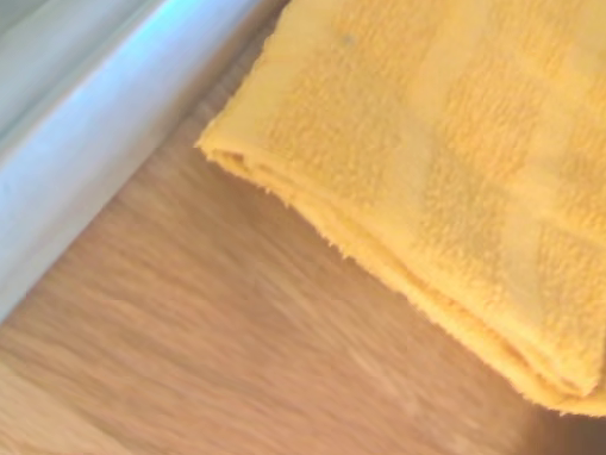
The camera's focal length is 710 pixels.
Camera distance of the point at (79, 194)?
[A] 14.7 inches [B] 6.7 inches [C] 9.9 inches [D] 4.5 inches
[B] 6.7 inches

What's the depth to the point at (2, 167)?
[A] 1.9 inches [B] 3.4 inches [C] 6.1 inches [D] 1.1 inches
[C] 6.1 inches

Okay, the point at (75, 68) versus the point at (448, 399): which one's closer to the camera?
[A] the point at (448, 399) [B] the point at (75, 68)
[B] the point at (75, 68)

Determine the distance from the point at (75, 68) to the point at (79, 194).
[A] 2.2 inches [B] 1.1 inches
[B] 1.1 inches

